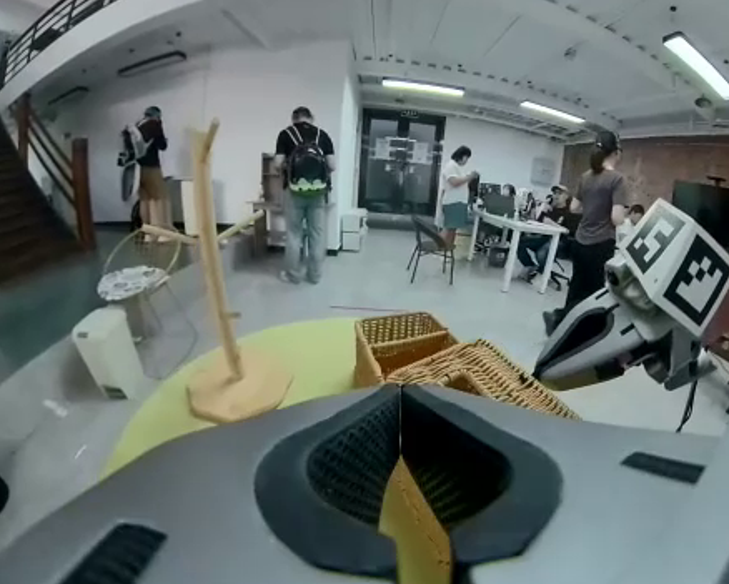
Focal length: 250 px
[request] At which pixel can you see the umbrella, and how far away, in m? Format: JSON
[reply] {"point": null, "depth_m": null}
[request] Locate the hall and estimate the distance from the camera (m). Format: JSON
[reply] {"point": [305, 195], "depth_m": 2.12}
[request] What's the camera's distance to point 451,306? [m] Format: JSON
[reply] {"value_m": 2.18}
